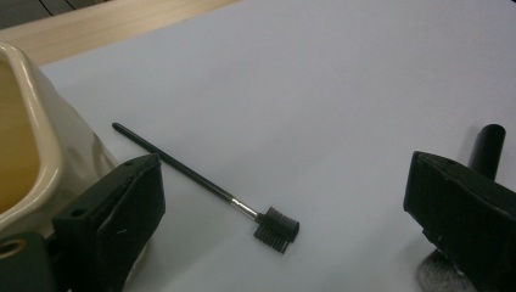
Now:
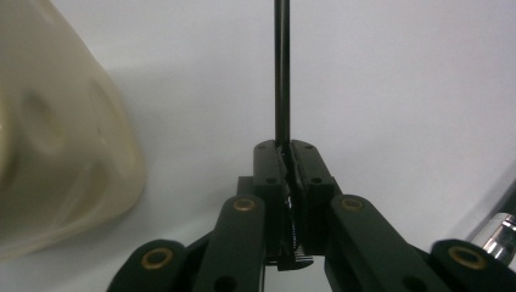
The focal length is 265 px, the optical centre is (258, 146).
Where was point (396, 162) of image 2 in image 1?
[357, 172]
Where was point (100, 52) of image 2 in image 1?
[109, 150]
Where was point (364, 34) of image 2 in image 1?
[301, 90]
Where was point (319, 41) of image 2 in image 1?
[268, 103]
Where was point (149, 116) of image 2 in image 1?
hidden
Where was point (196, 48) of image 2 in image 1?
[178, 130]
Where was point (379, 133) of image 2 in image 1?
[335, 154]
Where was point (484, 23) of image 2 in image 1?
[390, 60]
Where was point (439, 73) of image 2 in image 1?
[369, 100]
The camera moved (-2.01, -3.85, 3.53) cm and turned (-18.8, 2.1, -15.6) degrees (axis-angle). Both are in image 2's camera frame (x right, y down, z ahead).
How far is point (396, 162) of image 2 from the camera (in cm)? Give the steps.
Same point in image 1: (357, 172)
Lens distortion: small
Without the rotation = (357, 172) rotated by (18.8, -2.1, 15.6) degrees = (348, 110)
Shift in y = 110 - 162 = -52 px
Pixels from centre = 110 - 146 = -36 px
Depth = (focal length · move down - pixels from centre · move ahead) / shift = (265 · (-3.85) - (-36) · 3.53) / (-52) = (-1020.25 - (-127.08)) / (-52) = -893.17 / (-52) = 17.2 cm
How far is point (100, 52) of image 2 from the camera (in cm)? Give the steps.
Same point in image 1: (109, 150)
Lens distortion: small
Without the rotation = (109, 150) rotated by (18.8, -2.1, 15.6) degrees = (101, 13)
Shift in y = 13 - 52 = -39 px
Pixels from centre = 13 - 146 = -133 px
Depth = (focal length · move down - pixels from centre · move ahead) / shift = (265 · (-3.85) - (-133) · 3.53) / (-39) = (-1020.25 - (-469.49)) / (-39) = -550.76 / (-39) = 14.1 cm
